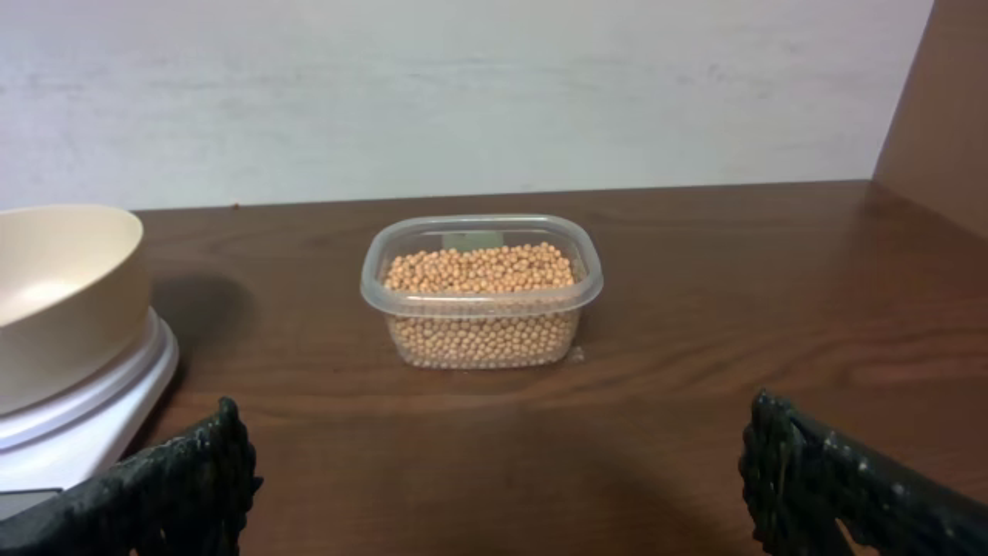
1. can you tell me if the scale seen at (x=67, y=434) is down or up from the bowl seen at (x=94, y=306) in the picture?
Options: down | up
down
2. To get the bowl seen at (x=94, y=306) to the horizontal middle of the wrist-camera image, which way does it need to be moved sideways?
Options: right | left
right
3. In this wrist photo, which way must the scale seen at (x=67, y=434) be shifted sideways to sit at the horizontal centre?
Options: right | left
right
4. Will moving the gripper forward by 30 cm overshoot the bowl seen at (x=94, y=306) at the fingertips?
Options: No | Yes
Yes
